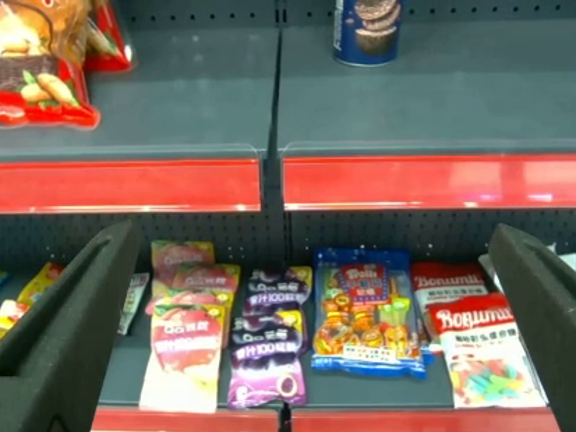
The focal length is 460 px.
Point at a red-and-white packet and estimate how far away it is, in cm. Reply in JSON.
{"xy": [493, 371], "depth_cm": 63.9}
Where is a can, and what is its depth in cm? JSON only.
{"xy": [368, 36], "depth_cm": 44.1}
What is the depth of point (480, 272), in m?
0.770
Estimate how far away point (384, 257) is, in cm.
77.6
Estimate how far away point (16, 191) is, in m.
0.362
